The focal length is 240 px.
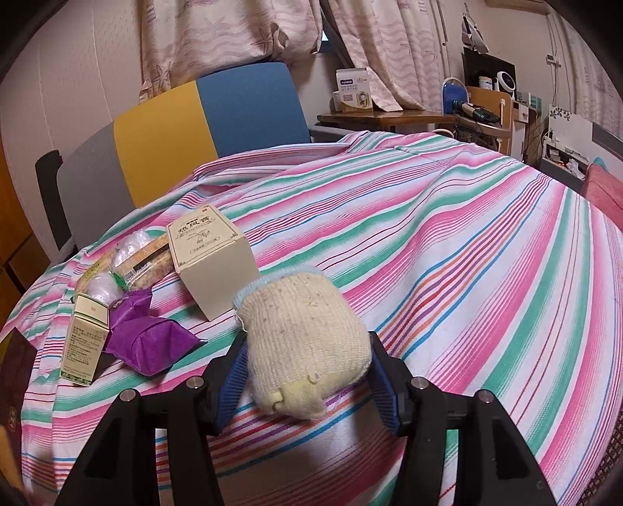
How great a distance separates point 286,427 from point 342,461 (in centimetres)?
3.2

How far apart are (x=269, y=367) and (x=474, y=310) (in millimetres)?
128

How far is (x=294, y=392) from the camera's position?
0.085 metres

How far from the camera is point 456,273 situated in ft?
0.485

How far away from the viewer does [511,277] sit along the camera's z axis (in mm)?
134

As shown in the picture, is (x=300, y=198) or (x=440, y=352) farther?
(x=300, y=198)

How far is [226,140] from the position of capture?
75.8 centimetres

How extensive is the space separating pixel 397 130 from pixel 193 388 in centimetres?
99.4

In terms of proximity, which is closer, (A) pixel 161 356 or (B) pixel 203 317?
(A) pixel 161 356

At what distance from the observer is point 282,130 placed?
81.1 centimetres

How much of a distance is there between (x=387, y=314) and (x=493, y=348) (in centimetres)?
7.2

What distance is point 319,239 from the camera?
219 mm

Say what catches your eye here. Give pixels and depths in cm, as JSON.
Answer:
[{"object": "beige carton", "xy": [212, 257], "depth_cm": 14.5}, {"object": "purple packet", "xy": [150, 341], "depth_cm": 12.0}]

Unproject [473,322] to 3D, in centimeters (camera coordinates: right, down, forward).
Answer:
(10.2, 3.0, 11.8)

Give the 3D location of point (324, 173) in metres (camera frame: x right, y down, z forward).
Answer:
(0.030, -0.159, 0.358)

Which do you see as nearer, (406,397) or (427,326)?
(406,397)

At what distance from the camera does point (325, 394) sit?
88 millimetres

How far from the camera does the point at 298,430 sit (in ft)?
0.319
